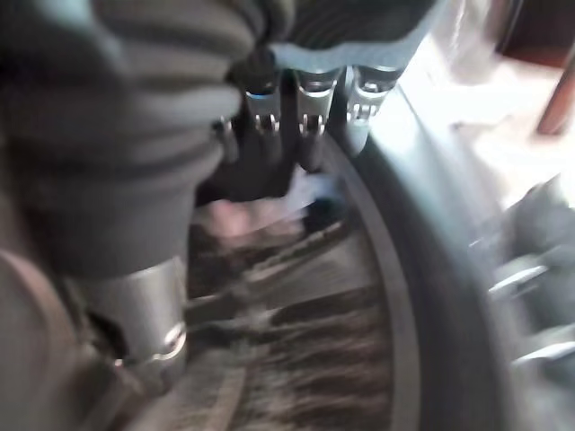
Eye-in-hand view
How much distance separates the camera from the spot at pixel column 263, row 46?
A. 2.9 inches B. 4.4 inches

A

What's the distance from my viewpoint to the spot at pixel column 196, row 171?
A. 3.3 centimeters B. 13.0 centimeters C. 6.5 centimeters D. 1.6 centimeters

C

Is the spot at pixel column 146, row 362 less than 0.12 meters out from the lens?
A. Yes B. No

A

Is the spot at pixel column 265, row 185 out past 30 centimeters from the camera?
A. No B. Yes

A

